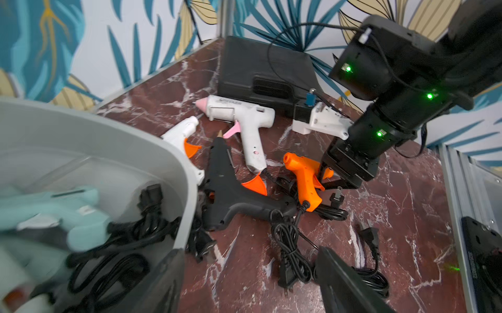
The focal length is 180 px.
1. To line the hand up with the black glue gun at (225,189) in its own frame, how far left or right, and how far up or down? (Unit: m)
0.037 m to the left / 0.074 m down.
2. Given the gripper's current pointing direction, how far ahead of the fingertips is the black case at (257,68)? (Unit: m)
0.371 m.
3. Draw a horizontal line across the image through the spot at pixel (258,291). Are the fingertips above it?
Yes.
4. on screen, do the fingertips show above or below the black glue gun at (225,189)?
Below.
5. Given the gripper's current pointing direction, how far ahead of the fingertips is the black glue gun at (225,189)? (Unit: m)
0.152 m.
